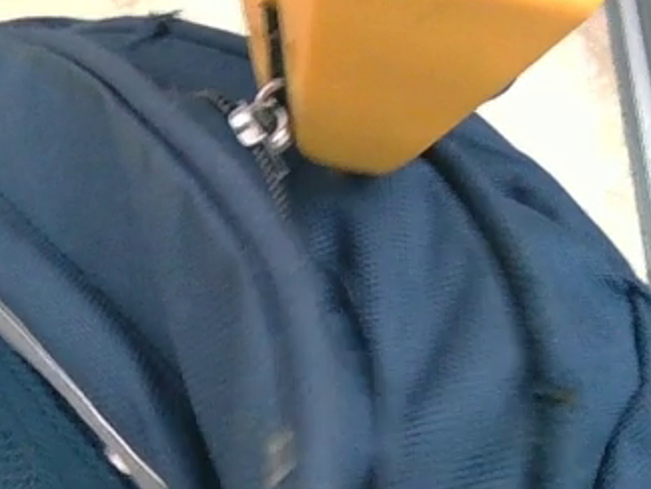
As for the spot at (335, 151) and the spot at (567, 187), the farther away is the spot at (567, 187).
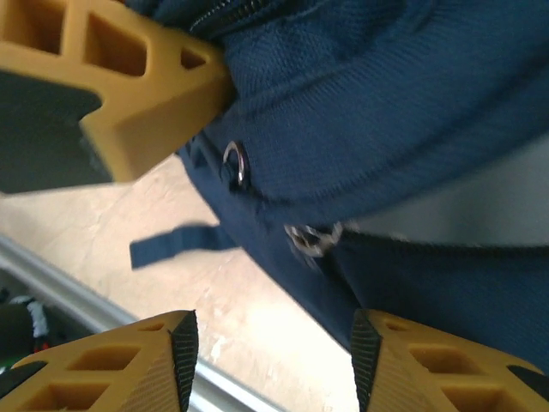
As for the spot at (172, 171) and the spot at (49, 257), the farther away is the spot at (49, 257).
